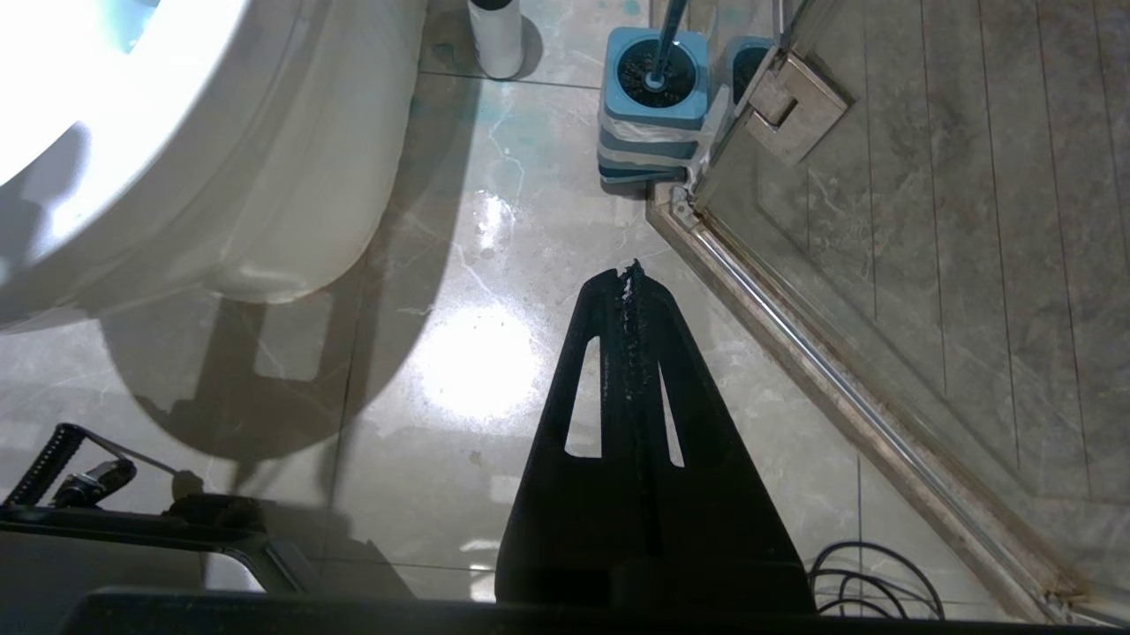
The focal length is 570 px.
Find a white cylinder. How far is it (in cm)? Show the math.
Location: (500, 33)
Edges: (474, 40), (521, 37)
Apparent size = sqrt((521 - 474)^2 + (40 - 37)^2) = 47 px
Real size ≈ 5.5 cm
Depth = focal length * real size / apparent size = 570 * 5.5 / 47 = 66.7 cm
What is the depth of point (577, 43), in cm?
73.4
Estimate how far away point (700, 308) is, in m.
0.63
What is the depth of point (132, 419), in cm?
61.5
